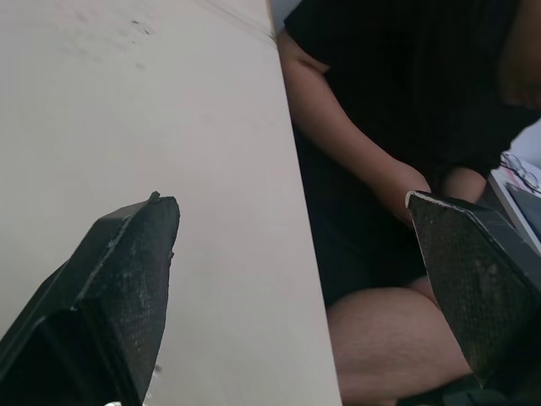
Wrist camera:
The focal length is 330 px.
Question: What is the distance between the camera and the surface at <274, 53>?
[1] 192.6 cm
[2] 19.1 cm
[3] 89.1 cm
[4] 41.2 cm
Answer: 4

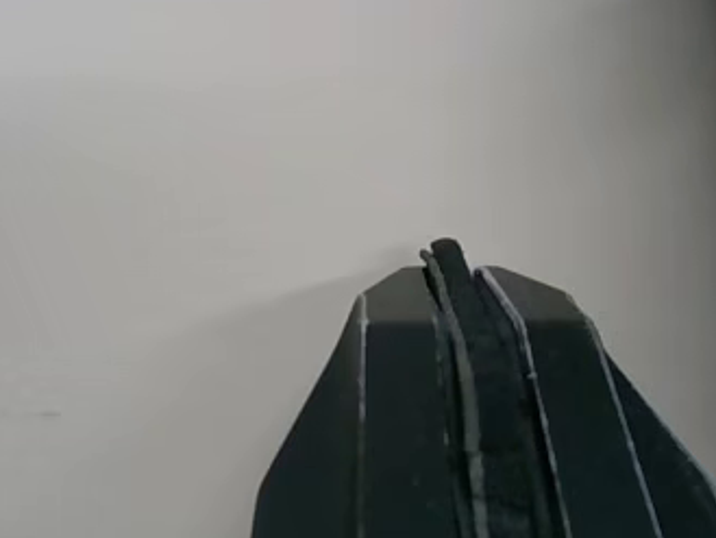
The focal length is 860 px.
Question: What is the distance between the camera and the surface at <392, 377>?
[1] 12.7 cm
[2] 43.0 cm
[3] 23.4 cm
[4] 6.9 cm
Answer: 4

